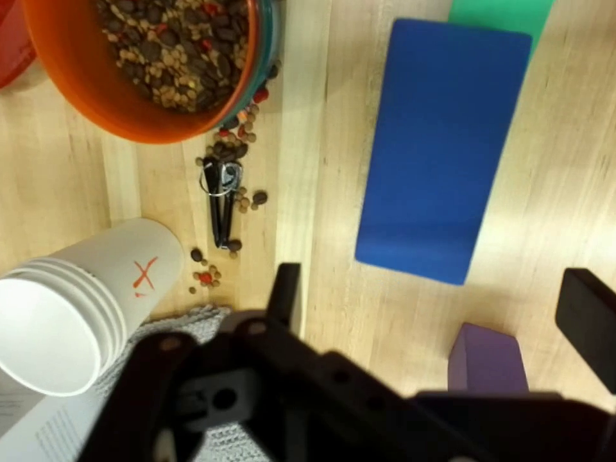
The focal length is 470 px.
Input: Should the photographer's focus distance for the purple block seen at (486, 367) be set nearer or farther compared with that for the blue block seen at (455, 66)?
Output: farther
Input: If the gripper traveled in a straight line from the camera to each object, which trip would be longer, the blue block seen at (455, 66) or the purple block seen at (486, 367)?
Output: the purple block
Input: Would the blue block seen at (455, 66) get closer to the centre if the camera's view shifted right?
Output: yes
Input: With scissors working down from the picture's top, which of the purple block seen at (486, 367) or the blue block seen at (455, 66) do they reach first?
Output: the blue block
